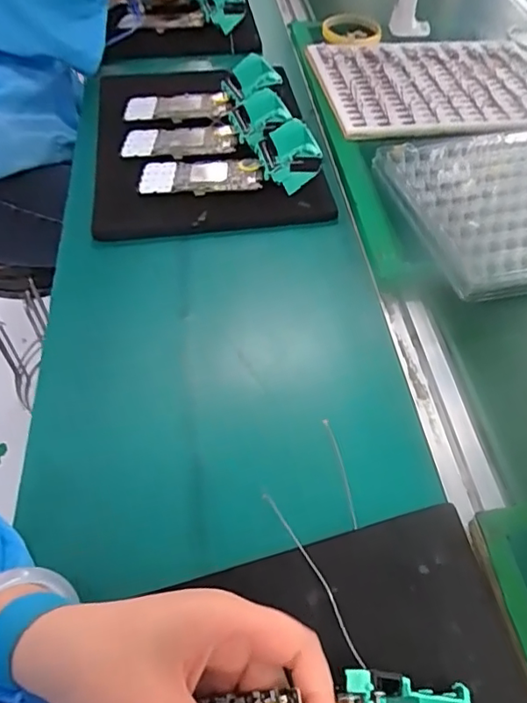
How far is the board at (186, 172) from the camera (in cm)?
57.6
